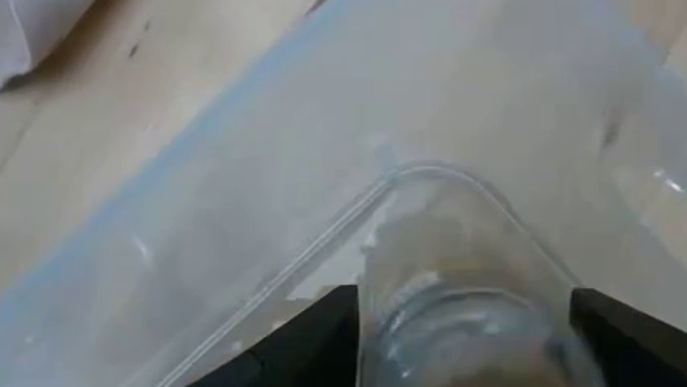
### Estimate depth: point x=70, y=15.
Around 148 mm

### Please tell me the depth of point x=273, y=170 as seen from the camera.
Around 144 mm

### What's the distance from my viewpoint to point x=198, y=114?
Around 148 mm

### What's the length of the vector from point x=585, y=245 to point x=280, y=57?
Around 97 mm

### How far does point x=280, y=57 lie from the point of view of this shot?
Around 147 mm

